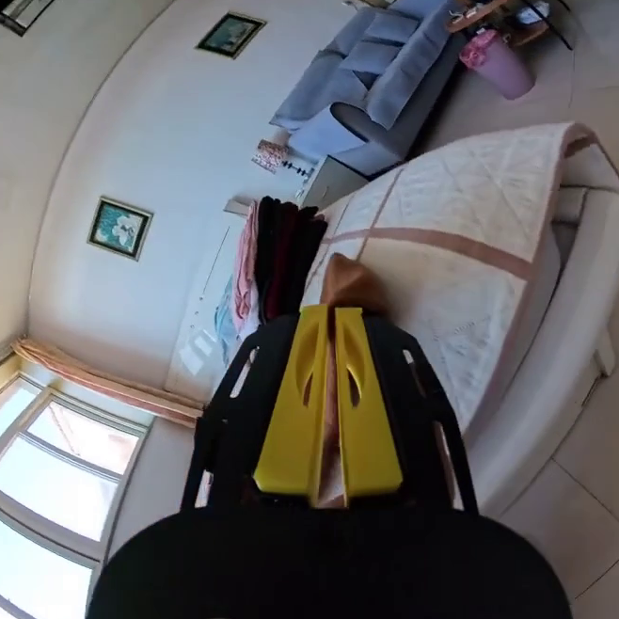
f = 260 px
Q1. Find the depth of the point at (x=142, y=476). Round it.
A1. 1.65 m

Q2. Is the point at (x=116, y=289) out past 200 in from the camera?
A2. no

